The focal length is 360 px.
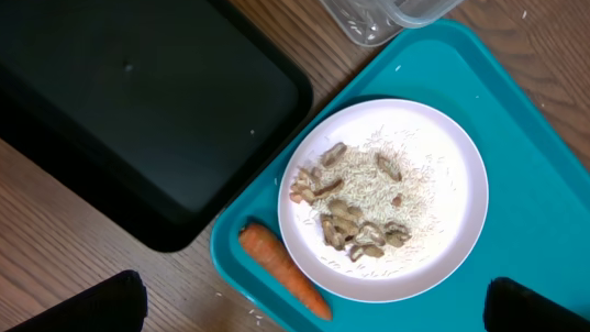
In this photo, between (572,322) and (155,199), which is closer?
(572,322)

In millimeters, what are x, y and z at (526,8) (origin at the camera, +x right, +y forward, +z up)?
(200, 293, 136)

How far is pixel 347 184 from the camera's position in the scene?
0.309 meters

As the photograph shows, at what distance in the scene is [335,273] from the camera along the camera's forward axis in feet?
1.101

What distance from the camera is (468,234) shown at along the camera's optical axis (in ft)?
1.047

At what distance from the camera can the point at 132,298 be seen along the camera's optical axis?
9.2cm

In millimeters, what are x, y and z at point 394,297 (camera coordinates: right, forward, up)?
(94, 330, -123)

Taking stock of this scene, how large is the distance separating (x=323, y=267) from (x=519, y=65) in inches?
10.00

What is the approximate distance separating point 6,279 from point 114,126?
0.178 metres

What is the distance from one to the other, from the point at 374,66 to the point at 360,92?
0.026 metres

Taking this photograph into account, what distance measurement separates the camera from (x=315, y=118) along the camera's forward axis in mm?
299

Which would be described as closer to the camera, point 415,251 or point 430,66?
point 430,66

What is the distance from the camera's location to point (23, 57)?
0.296 m

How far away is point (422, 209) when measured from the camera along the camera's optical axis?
0.322 metres

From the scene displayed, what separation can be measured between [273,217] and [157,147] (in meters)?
0.117

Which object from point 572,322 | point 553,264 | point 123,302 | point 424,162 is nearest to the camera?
point 572,322

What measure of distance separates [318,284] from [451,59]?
0.231 meters

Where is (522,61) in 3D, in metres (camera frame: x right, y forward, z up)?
(0.202, 0.303, 0.093)

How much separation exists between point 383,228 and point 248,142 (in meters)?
0.140

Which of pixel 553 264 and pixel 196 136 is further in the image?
pixel 553 264

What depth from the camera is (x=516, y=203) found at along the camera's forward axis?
330 millimetres

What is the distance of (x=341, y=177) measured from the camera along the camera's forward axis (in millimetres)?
310

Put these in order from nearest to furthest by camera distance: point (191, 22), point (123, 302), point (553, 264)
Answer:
point (123, 302), point (191, 22), point (553, 264)
